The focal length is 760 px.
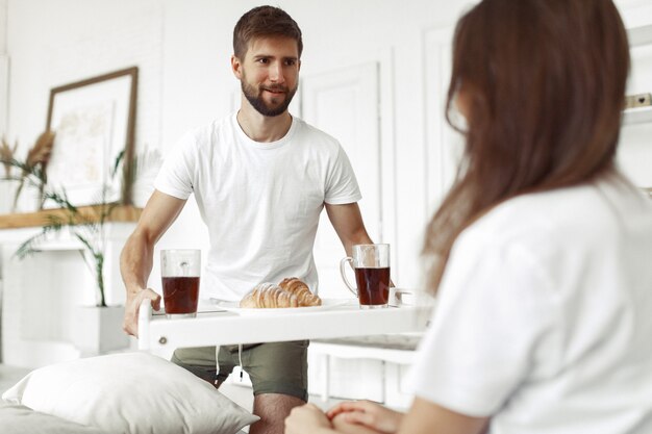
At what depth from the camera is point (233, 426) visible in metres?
1.67

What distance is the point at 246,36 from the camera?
2.15 m

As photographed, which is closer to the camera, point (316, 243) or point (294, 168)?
point (294, 168)

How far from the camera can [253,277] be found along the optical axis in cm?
217

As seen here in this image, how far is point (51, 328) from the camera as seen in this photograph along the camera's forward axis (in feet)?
20.2

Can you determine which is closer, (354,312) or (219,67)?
(354,312)

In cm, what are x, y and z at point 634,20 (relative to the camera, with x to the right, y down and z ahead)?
(144, -92, 353)

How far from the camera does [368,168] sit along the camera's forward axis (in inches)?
171

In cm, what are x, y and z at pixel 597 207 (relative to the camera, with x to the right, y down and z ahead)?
(25, -1, 69)

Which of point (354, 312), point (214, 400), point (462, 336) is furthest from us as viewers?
point (214, 400)

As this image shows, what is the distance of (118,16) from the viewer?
5.86 meters

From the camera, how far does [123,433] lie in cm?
151

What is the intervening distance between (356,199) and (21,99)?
5203 millimetres

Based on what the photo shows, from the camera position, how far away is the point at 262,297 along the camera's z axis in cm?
147

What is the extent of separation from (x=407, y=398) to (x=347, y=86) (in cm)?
180

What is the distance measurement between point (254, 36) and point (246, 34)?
0.12 ft

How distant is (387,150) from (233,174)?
2159mm

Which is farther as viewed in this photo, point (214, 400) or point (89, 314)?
point (89, 314)

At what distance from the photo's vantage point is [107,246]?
529 cm

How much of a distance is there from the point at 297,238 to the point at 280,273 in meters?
0.11

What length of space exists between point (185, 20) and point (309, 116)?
4.59 feet

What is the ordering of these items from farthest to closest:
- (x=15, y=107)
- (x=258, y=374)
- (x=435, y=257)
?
(x=15, y=107) > (x=258, y=374) > (x=435, y=257)

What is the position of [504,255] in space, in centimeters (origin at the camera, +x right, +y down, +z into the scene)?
(15, 3, 65)
